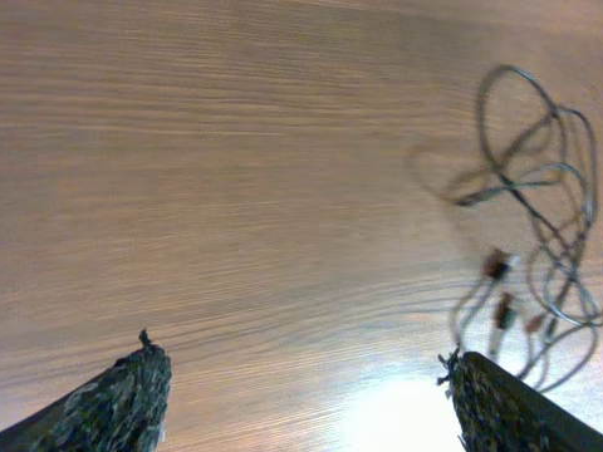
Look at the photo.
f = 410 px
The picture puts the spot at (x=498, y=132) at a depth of 38.3 cm.
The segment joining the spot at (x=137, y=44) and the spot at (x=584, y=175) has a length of 44.1 cm.
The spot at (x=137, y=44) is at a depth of 29.4 cm.
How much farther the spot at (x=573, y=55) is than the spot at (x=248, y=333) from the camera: 9.4 cm.
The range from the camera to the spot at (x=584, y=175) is 41.6 cm.
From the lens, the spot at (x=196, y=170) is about 30.6 cm away.
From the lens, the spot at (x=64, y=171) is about 28.2 cm away.
